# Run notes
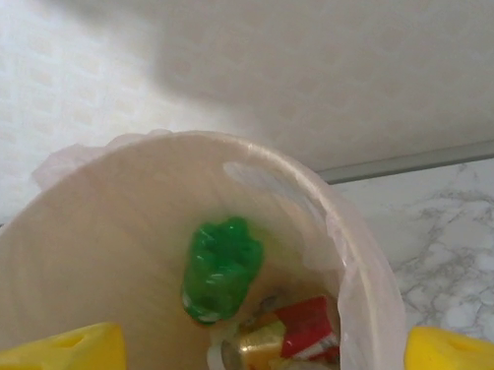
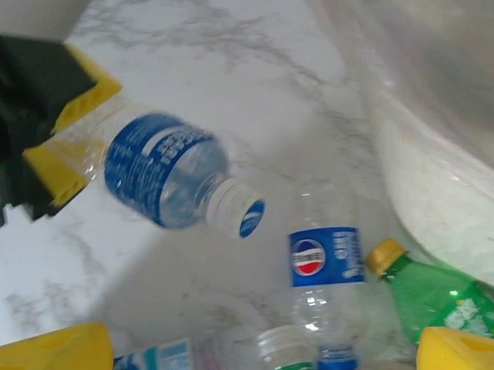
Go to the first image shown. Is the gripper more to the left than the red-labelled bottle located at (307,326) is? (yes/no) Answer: Yes.
